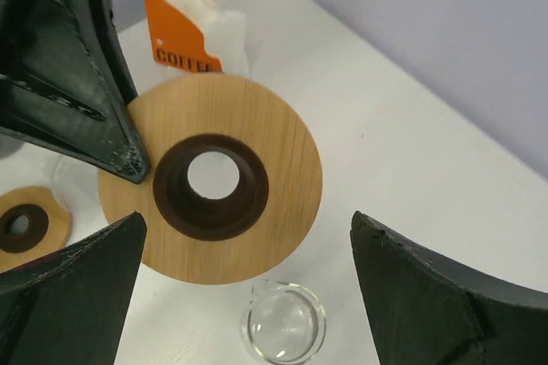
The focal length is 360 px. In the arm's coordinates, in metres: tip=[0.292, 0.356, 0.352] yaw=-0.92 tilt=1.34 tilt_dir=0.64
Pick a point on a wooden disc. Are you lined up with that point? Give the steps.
Wooden disc: at (227, 240)
Where the gripper would land, going straight down: (244, 253)
Error right in the picture: about -0.009 m
Error up in the picture: about 0.006 m
Picture right, in the arm's axes = (cos(yaw), sin(yaw)) = (cos(-0.92), sin(-0.92)) = (0.606, -0.796)
Picture up, in the arm's axes = (-sin(yaw), cos(yaw)) = (0.796, 0.606)
Move = error right * picture right + error up * picture up = -0.009 * (0.606, -0.796) + 0.006 * (0.796, 0.606) = (-0.001, 0.011) m
Target = tip + move = (0.292, 0.356) + (-0.001, 0.011) = (0.291, 0.367) m
Length of the move = sqrt((-0.001)^2 + 0.011^2) = 0.011 m
Lined up (within 0.02 m)? 0.011 < 0.02, so yes
